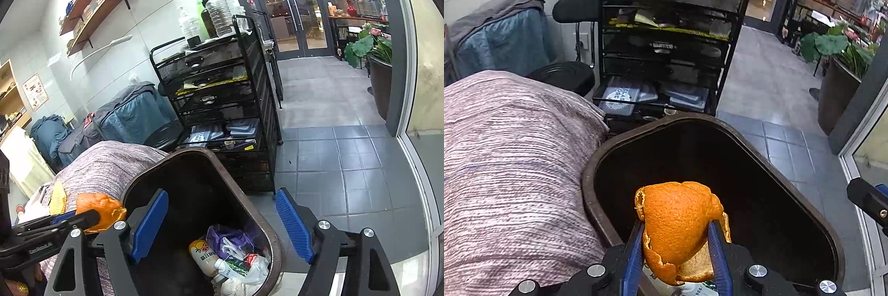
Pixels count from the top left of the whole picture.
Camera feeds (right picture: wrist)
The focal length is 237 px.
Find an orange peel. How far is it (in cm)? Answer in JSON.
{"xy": [678, 224], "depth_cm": 10.6}
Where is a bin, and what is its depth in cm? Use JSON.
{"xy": [813, 217], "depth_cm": 24.6}
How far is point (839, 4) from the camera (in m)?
2.542
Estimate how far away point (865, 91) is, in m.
1.008
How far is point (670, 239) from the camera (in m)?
0.104
